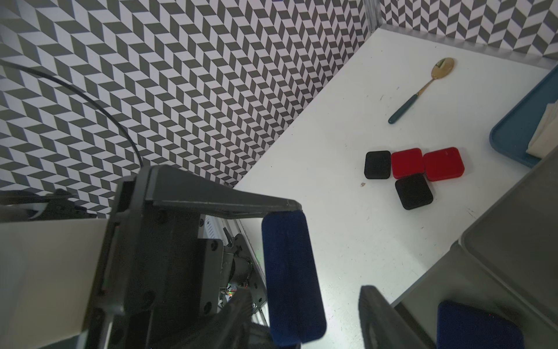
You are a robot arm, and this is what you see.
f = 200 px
1. Range to pixel (x=68, y=42)? Give it in millimetres.
347
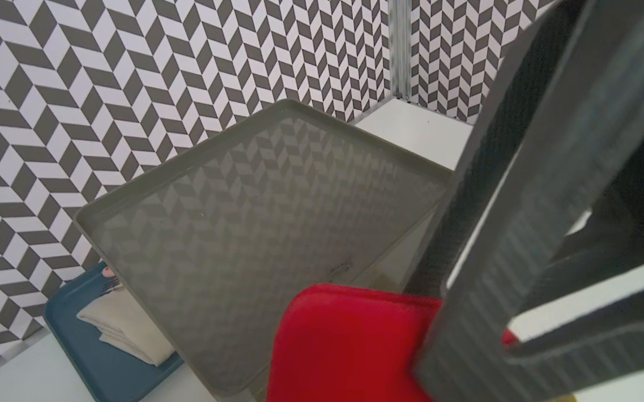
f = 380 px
2. Range to pixel (x=216, y=197)? Give it in millimetres.
291
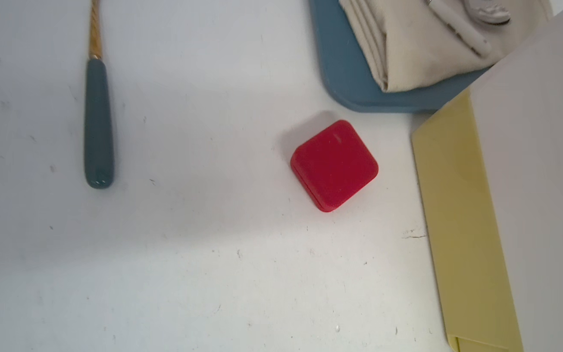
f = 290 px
3. Range to pixel (x=34, y=248)? Give it in millimetres.
202
